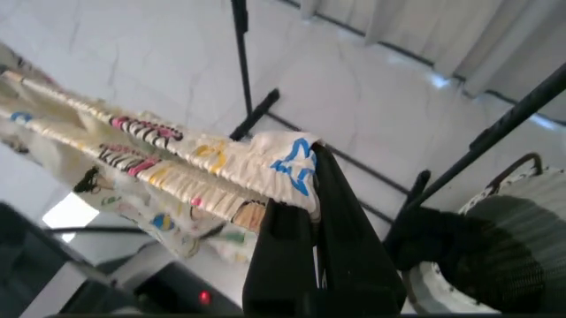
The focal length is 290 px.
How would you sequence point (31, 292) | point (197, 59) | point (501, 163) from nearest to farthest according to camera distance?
point (31, 292), point (501, 163), point (197, 59)

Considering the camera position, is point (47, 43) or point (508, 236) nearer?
point (508, 236)

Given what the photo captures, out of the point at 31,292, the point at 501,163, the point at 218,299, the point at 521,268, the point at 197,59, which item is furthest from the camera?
the point at 197,59

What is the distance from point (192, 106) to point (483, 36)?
126.3 centimetres

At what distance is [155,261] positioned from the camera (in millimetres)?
725

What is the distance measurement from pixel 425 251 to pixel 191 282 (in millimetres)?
542

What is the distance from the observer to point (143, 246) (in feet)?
2.484

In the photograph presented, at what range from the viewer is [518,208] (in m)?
0.798

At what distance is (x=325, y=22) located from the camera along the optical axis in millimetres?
1572

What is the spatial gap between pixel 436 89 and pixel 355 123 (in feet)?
1.530

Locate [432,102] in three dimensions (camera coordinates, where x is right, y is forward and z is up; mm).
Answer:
(707, 1322, 268)

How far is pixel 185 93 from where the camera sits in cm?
132.1

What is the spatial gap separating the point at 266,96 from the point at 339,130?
353 millimetres

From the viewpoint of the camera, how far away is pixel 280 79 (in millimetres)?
1377

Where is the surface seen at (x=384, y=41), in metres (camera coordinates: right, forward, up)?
(0.536, 1.464, 0.616)

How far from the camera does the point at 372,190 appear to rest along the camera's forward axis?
3.624 feet

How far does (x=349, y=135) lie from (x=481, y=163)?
1.820ft

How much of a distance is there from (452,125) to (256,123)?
2.861ft

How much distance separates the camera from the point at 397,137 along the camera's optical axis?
4.028 ft

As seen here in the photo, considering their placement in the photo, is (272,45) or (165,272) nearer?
(165,272)

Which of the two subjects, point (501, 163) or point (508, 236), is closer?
point (508, 236)

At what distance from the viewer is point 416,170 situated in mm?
1151

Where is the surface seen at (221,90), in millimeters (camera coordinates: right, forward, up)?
(-274, 1332, 325)
